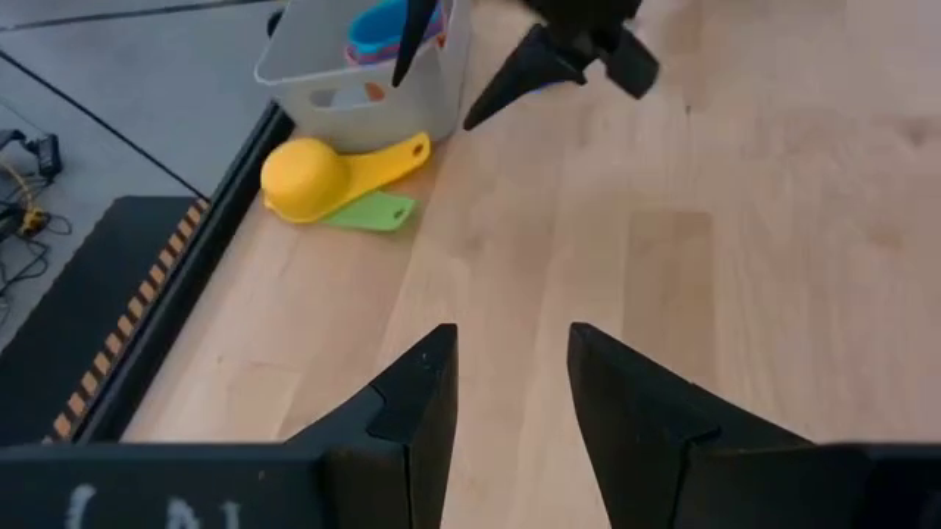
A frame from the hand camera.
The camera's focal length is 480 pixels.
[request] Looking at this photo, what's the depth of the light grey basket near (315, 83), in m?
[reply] 0.345
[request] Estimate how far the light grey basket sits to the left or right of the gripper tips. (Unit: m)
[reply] 0.127 left
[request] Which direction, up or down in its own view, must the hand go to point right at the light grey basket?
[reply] up
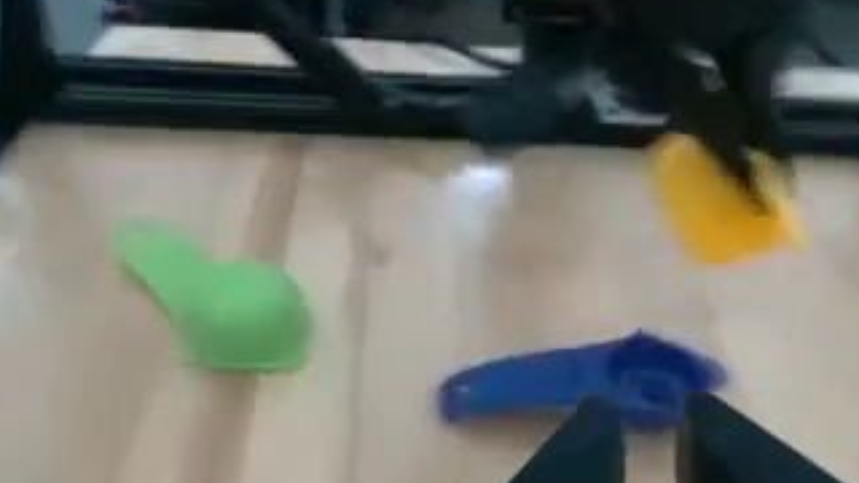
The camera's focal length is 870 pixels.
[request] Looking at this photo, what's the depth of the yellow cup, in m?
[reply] 0.364
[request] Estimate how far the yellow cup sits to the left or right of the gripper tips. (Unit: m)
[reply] 0.059 right
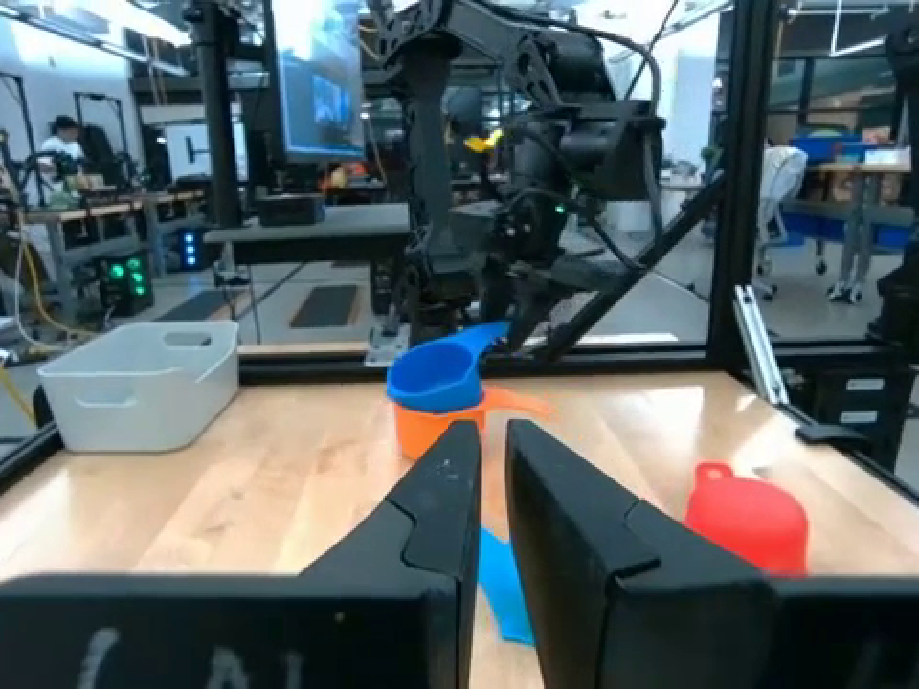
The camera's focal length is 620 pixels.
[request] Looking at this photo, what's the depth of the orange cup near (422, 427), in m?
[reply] 0.518
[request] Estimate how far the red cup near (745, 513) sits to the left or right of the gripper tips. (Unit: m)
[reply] 0.177 right
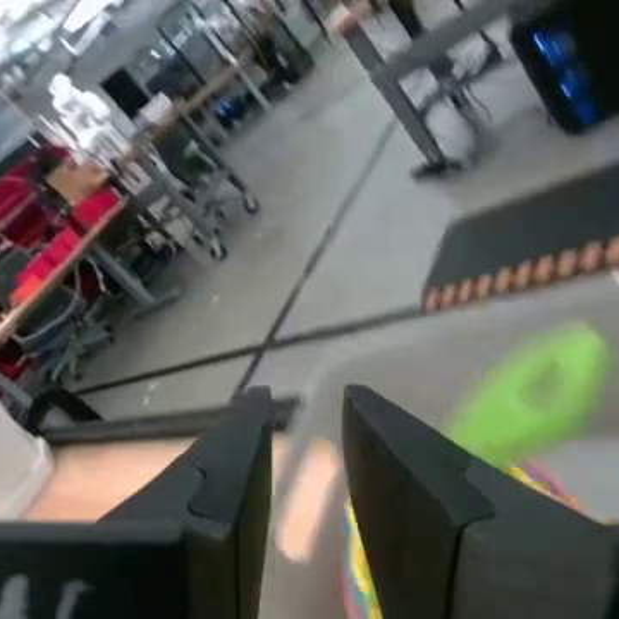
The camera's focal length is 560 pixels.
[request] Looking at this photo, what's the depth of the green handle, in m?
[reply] 0.233
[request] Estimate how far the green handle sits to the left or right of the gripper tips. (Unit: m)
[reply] 0.105 right
